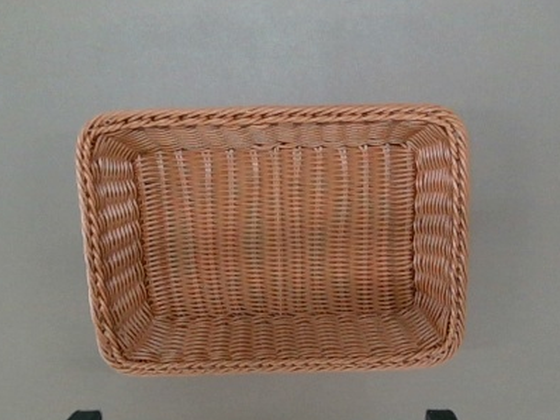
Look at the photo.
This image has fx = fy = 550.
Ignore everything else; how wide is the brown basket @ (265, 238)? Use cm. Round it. ~24 cm.
